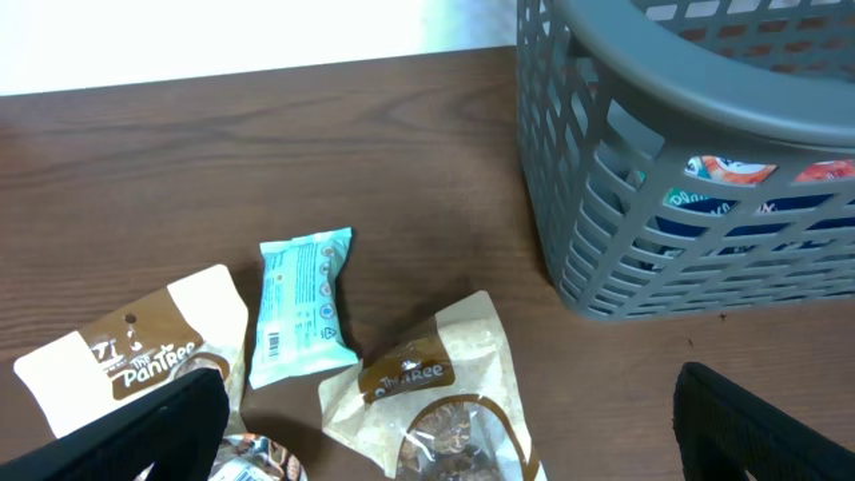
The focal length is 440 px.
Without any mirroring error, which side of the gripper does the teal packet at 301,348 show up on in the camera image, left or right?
Left
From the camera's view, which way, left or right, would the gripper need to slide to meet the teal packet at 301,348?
Left
